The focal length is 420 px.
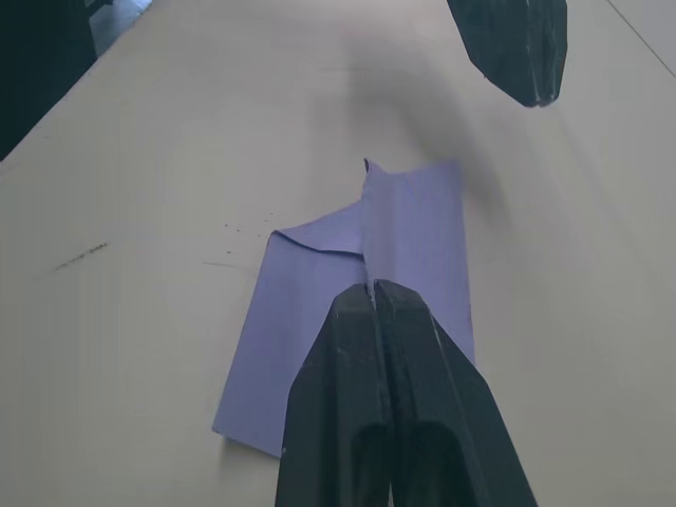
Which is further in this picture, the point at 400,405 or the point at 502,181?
the point at 502,181

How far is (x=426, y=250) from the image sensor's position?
0.146m

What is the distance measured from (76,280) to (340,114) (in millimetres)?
139

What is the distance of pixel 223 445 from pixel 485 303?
0.096 m

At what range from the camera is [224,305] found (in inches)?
5.09

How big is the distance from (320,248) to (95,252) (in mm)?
75

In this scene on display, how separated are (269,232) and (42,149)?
0.312 feet

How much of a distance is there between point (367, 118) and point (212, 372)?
146 millimetres

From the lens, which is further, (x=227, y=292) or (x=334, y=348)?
(x=227, y=292)

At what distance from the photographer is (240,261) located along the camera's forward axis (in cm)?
14.1

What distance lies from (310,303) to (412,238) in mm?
46

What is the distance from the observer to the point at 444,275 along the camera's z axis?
0.142m

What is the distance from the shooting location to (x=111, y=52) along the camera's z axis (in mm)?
202

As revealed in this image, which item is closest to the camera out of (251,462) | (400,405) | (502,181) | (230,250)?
(400,405)

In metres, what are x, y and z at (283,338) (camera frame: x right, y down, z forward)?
(-0.016, 0.025, 0.120)

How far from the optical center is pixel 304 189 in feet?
0.548

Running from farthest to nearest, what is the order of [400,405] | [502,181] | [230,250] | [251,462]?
1. [502,181]
2. [230,250]
3. [251,462]
4. [400,405]

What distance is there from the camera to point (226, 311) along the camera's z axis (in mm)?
128

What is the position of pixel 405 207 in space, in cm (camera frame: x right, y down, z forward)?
(2.5, -1.6, 15.7)

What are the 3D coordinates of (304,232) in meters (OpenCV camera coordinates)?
(-0.012, -0.006, 0.148)

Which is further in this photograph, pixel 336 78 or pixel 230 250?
pixel 336 78

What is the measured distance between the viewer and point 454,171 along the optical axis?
191 mm

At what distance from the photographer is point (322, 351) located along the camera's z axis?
0.236ft
